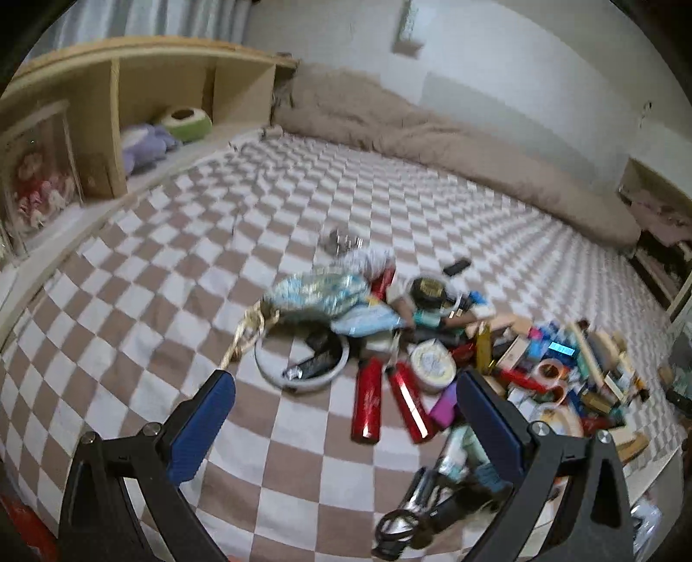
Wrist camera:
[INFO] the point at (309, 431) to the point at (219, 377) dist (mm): 111
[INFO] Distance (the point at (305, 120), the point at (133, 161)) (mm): 620
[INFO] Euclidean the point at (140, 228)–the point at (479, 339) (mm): 471
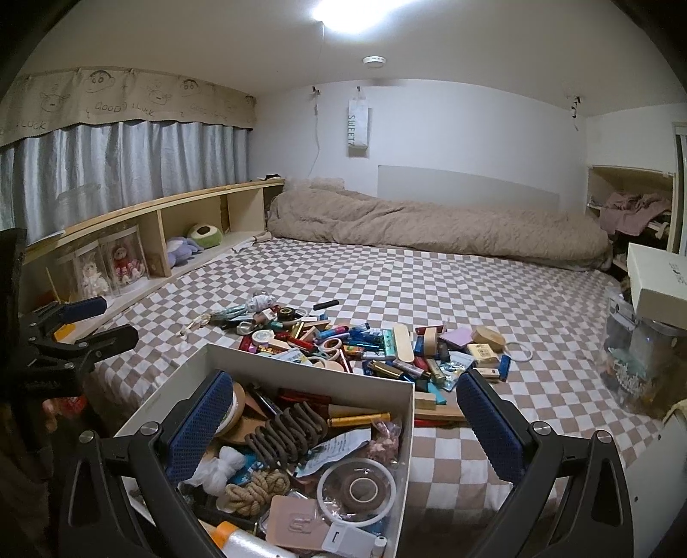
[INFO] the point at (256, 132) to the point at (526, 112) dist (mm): 1751
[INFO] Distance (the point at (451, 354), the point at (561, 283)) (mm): 816
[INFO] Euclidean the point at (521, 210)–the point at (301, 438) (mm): 1476
